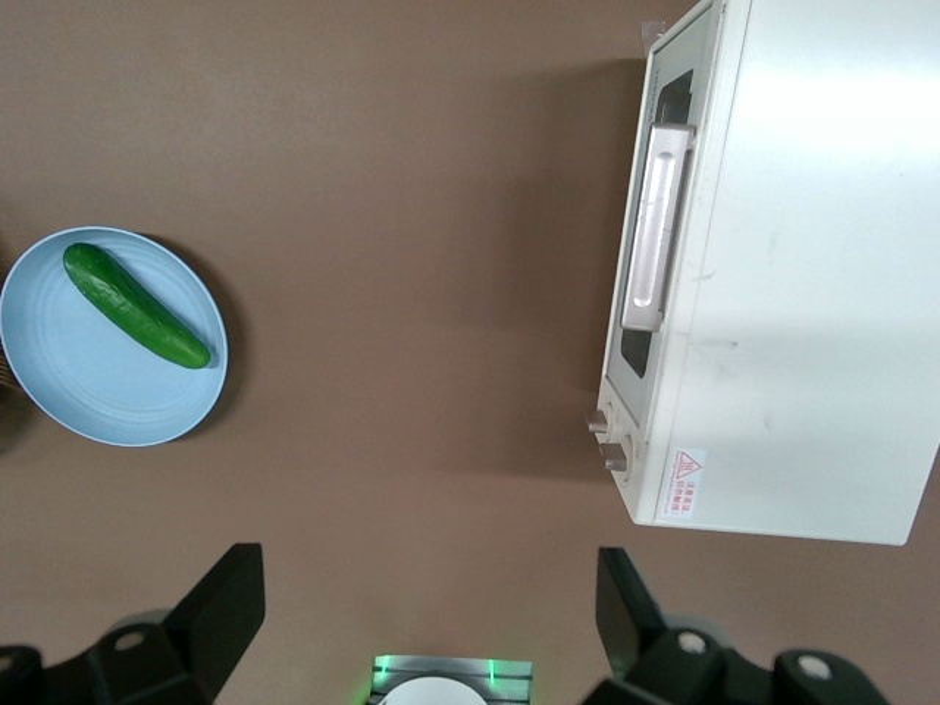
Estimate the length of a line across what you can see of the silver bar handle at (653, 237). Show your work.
Physical span ≈ 13.2 cm
Edge pixels: (638, 329), (673, 125)
Apparent span = √((673 - 638)² + (329 - 125)²) = 207 px
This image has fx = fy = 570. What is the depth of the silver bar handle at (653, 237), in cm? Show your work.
Distance = focal length × physical span / apparent span = 570 × 13.2 / 207 = 36.3 cm
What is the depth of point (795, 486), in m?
0.40
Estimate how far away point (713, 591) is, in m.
0.67
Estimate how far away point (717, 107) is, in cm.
33.5
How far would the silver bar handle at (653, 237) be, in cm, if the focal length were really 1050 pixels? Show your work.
Distance = focal length × physical span / apparent span = 1050 × 13.2 / 207 = 67.0 cm
